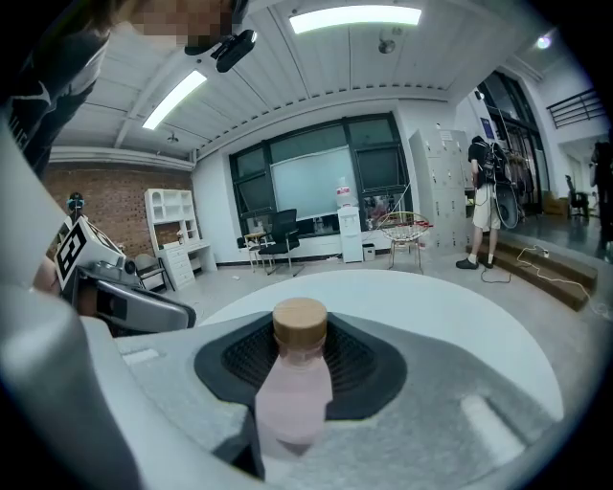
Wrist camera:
For my depth test, please say which of point [302, 235] and point [418, 182] is the farther object.
point [302, 235]
closest to cam between point [234, 189] and point [265, 252]?
point [265, 252]
Distance of point [314, 152] from the lens? Round it. Say it as you would aloud.
two hundred fifty-five centimetres
Tell me which of point [202, 242] and point [341, 124] sits nearer to the lens.
point [341, 124]
What is the Euclidean distance between point [202, 242] and point [341, 124]? Round it. Say it as you would aloud.
three hundred seventy centimetres
